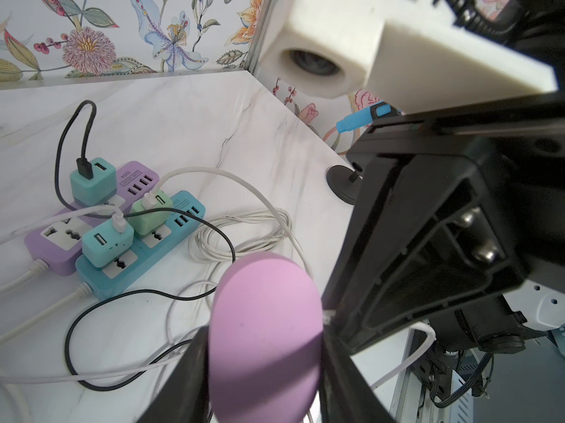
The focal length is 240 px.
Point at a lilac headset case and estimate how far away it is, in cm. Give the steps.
Position in the image: (265, 344)
Endpoints: (209, 337), (321, 337)
Apparent span = 321 - 209 = 112 px
Physical span ≈ 3.8 cm
Depth = focal length * physical span / apparent span = 240 * 3.8 / 112 = 8.1 cm
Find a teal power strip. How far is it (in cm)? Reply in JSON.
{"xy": [109, 281], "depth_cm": 25.0}
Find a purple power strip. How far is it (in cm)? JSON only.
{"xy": [53, 243], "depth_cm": 24.9}
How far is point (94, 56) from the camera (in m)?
0.462
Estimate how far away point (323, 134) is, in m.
0.751
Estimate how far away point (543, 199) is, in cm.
7.4
